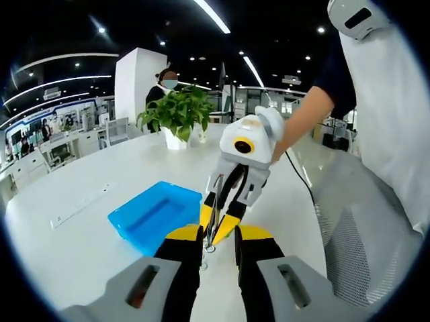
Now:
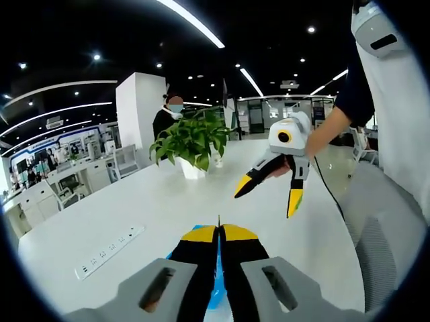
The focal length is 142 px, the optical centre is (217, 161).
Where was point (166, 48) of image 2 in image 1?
[171, 28]
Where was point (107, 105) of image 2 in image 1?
[106, 78]
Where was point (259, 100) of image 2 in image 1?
[259, 90]
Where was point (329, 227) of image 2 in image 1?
[296, 208]
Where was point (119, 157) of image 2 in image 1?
[111, 130]
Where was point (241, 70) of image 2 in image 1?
[244, 58]
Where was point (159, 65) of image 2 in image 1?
[163, 43]
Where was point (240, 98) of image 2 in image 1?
[240, 86]
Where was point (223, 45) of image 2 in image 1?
[229, 31]
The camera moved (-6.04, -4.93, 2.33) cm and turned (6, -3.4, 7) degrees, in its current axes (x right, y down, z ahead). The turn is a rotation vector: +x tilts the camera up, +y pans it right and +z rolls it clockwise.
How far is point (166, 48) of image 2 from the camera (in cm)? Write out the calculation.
In image 1: (171, 28)
Lens distortion: too large to triangulate
Estimated depth ≈ 210.4 cm
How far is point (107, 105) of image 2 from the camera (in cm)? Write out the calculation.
In image 1: (106, 78)
Lens distortion: too large to triangulate
Estimated depth ≈ 376.8 cm
